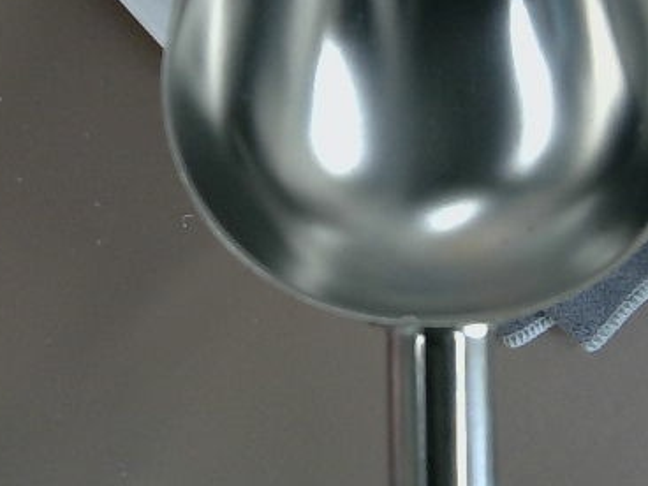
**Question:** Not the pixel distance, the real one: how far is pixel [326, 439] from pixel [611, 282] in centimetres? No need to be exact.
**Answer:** 12

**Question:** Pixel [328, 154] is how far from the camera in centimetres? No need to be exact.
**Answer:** 13

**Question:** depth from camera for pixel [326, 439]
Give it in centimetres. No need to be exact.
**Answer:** 32

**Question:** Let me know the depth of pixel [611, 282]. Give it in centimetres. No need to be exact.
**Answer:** 30

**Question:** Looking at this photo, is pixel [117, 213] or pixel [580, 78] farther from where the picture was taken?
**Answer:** pixel [117, 213]

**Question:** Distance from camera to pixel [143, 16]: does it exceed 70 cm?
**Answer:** No

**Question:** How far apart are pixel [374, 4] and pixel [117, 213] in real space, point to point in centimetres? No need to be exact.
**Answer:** 19

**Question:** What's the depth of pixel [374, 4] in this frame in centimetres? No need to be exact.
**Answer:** 14

